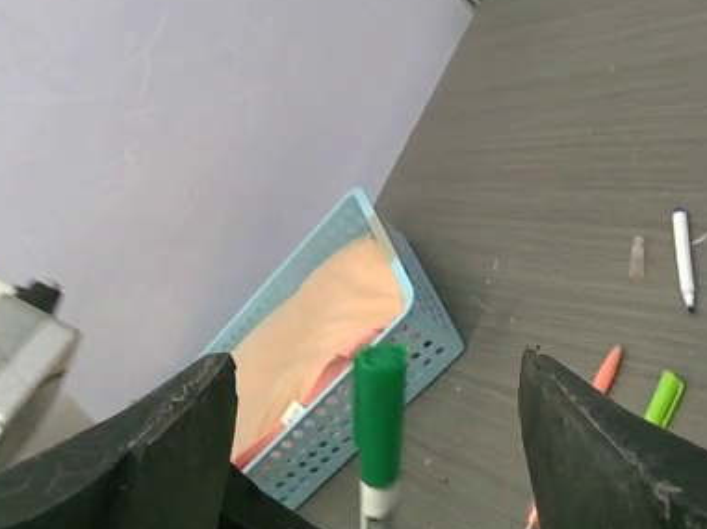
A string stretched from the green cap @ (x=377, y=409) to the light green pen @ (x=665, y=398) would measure thirty-four centimetres.
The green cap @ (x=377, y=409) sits seventeen centimetres from the camera.
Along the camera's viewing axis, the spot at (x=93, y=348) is seventy-eight centimetres out.
